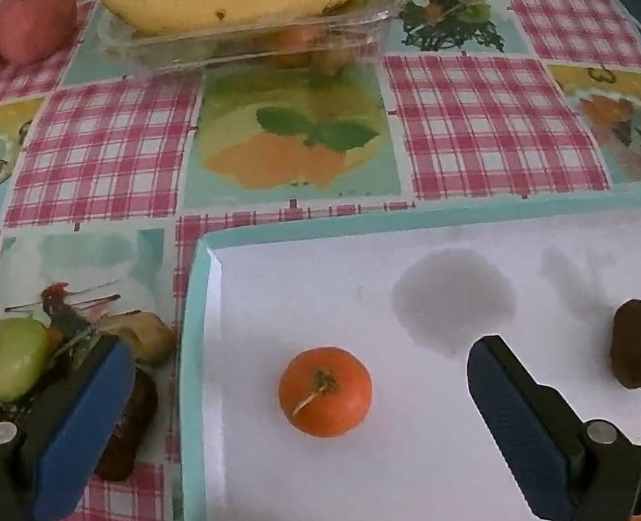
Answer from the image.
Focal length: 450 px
<question>The white tray at (199, 301) is how far from the camera (millimeters)?</question>
<answer>181</answer>
<question>How far away does the loose fruits at (7, 359) sit from the point where this was shot (millimeters)?</question>
<answer>167</answer>
<question>Along the viewing direction, how far away is the point at (478, 38) (millimeters)?</question>
<answer>285</answer>
<question>Estimate the camera's range to the point at (290, 199). Measure in millimeters.</question>
<answer>223</answer>
<question>Which sits in front relative to the camera, the point at (437, 387) or the point at (101, 274)?</question>
<answer>point at (437, 387)</answer>
